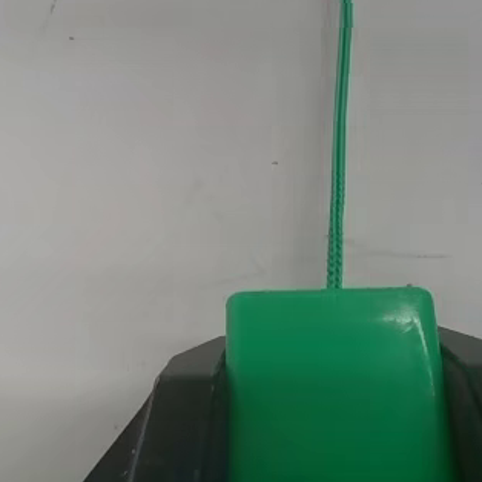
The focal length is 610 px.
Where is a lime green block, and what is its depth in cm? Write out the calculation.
Position in the image: (335, 370)
Opposite edges: (231, 419), (444, 411)
Apparent size = sqrt((444 - 231)^2 + (419 - 411)^2) = 213 px
Physical size: about 2.7 cm
Depth = focal length * physical size / apparent size = 610 * 2.7 / 213 = 7.7 cm
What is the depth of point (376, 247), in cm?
11.0
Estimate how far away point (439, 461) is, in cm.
7.3
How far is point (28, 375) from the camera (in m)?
0.105
